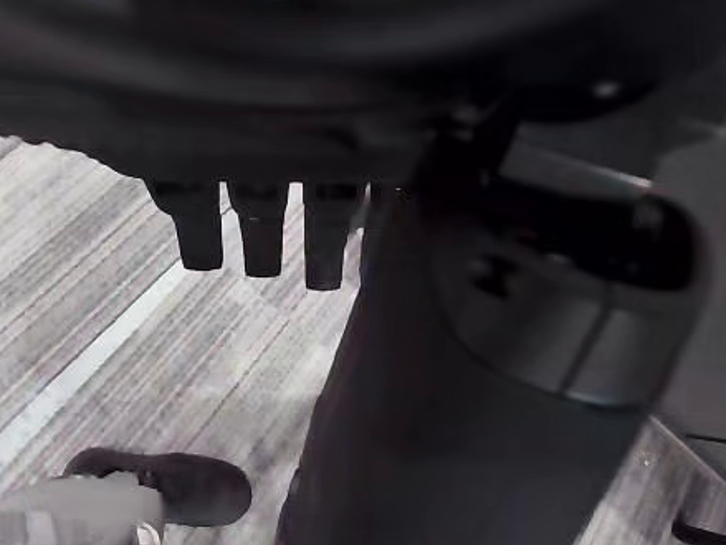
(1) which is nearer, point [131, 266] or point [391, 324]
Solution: point [391, 324]
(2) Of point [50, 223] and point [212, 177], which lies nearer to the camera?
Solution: point [212, 177]
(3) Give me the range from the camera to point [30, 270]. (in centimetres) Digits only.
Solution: 52.1
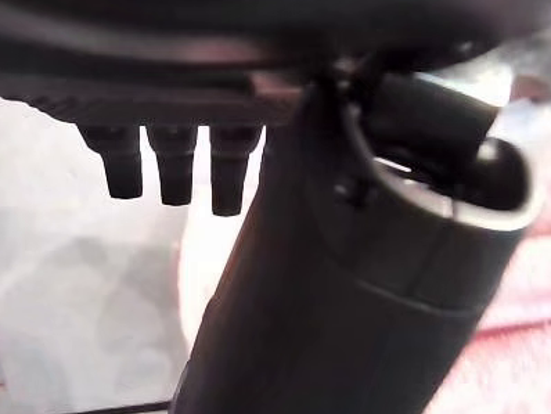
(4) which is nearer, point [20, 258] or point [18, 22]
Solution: point [18, 22]
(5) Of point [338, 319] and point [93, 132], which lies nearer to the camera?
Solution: point [338, 319]
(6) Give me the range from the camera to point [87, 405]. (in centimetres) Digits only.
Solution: 45.8
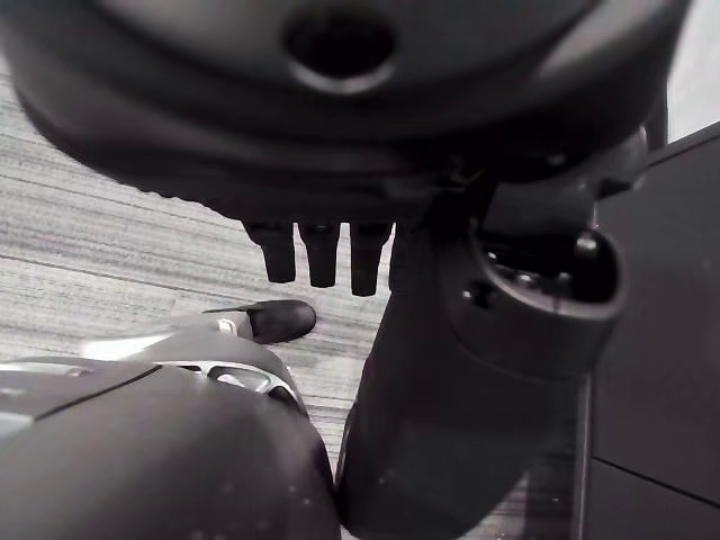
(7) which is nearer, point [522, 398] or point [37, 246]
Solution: point [522, 398]
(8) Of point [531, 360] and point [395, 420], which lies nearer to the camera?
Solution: point [531, 360]
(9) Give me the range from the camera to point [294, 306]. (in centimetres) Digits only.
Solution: 58.7
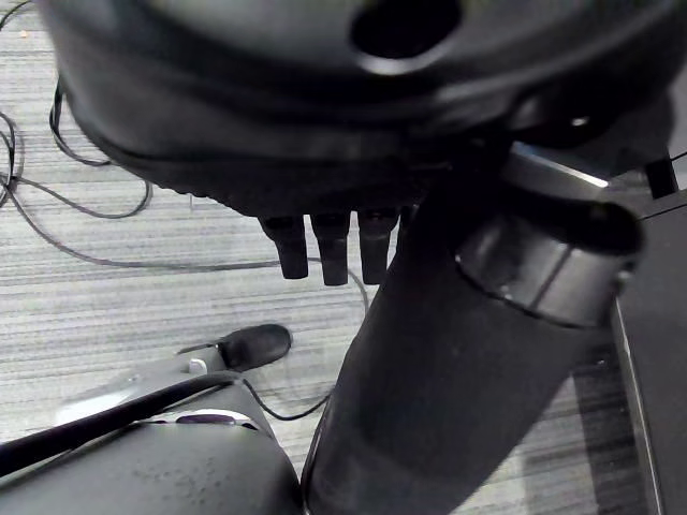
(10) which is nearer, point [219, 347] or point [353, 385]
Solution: point [353, 385]
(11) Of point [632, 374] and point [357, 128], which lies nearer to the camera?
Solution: point [357, 128]
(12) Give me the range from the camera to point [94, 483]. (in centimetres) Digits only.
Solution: 6.1
